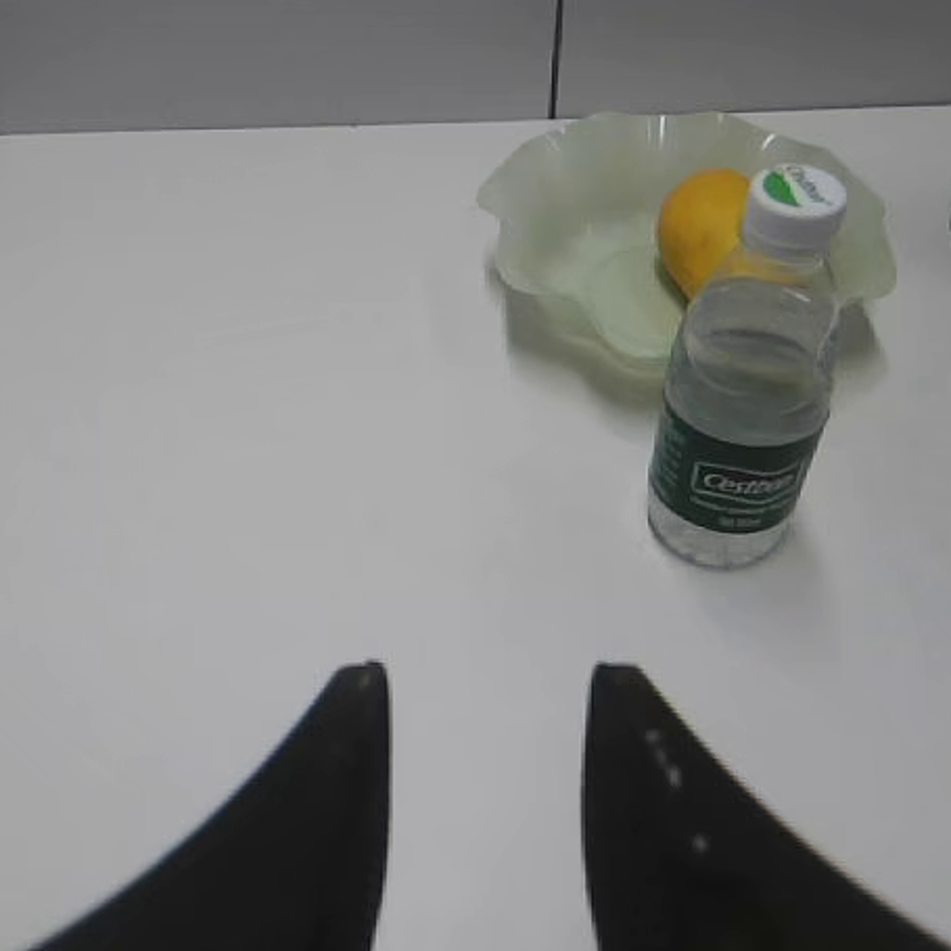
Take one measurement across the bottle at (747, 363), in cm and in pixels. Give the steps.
Physical span: about 5.7 cm
Opposite edges: (674, 351), (831, 378)
Span in pixels = sqrt((831 - 674)^2 + (378 - 351)^2) = 159 px
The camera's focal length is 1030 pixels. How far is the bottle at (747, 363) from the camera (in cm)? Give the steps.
Depth = focal length * physical span / span in pixels = 1030 * 5.7 / 159 = 36.9 cm
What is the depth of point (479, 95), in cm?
68.5
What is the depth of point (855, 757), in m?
0.381
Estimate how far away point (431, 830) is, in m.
0.362
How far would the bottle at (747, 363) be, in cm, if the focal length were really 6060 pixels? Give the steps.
Depth = focal length * physical span / span in pixels = 6060 * 5.7 / 159 = 217.2 cm
